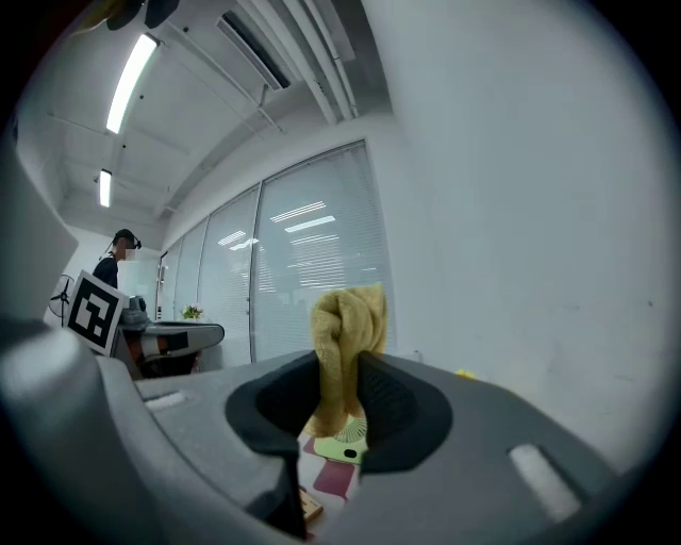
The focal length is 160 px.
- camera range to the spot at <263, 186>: 143.9cm
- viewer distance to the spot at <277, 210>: 128.0cm
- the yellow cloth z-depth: 10.0cm
